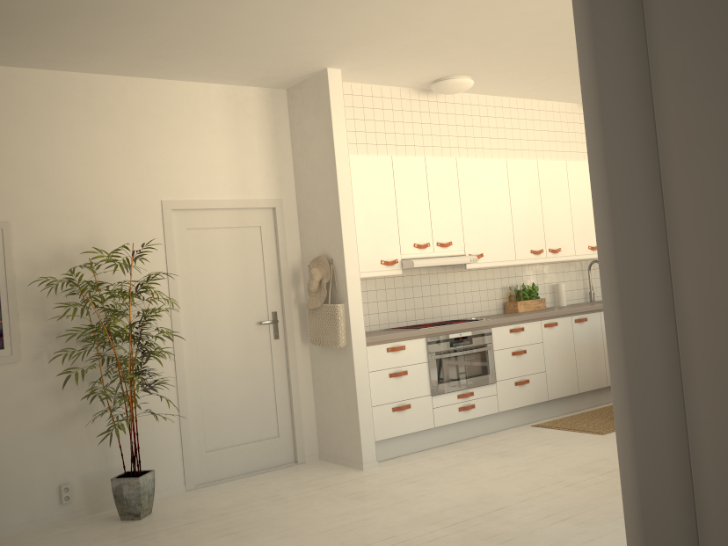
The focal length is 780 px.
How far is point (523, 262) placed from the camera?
7.01 metres

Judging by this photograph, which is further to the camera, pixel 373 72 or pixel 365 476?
pixel 373 72

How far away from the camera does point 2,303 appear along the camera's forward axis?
487 cm

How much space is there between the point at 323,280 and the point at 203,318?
0.91 m

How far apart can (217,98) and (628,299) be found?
18.1 ft

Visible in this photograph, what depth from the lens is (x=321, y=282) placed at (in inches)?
226

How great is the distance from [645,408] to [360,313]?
16.6 ft

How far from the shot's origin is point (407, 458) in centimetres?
581

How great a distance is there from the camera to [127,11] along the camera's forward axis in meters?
4.23

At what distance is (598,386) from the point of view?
7.13 meters

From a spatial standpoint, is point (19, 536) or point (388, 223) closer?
point (19, 536)

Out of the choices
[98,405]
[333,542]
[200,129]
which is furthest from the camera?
[200,129]

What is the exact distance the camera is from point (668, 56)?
0.52m

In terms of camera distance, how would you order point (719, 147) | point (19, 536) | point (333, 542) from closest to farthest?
1. point (719, 147)
2. point (333, 542)
3. point (19, 536)

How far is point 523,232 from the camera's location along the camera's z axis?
703 cm

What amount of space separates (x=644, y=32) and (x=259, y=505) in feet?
15.5

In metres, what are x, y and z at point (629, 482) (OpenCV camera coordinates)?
(0.21, 0.16, 0.60)

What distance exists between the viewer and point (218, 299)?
5.73 metres

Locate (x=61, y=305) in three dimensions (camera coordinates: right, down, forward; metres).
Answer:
(-1.95, 0.21, 5.08)

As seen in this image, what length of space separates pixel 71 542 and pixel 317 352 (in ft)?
7.16

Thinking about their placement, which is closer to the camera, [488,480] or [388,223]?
[488,480]

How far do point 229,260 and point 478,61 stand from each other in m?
2.38

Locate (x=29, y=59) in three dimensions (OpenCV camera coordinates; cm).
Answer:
(-208, -133, 488)
